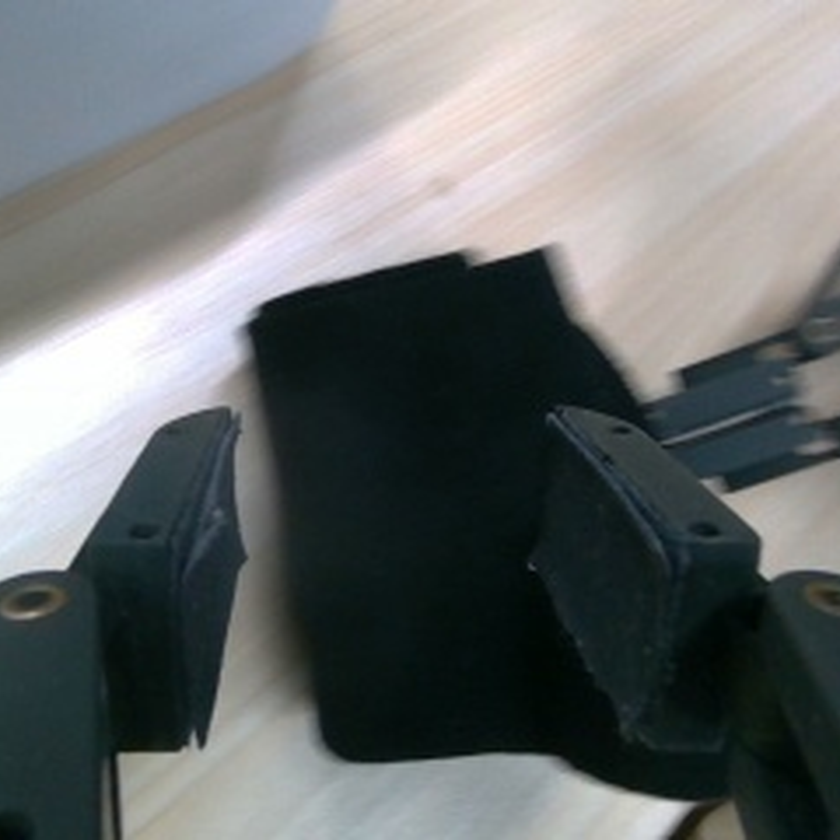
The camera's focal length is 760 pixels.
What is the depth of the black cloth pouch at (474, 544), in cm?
15.9
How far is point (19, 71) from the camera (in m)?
0.112
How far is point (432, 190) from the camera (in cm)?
18.6
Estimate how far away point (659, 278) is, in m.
0.202
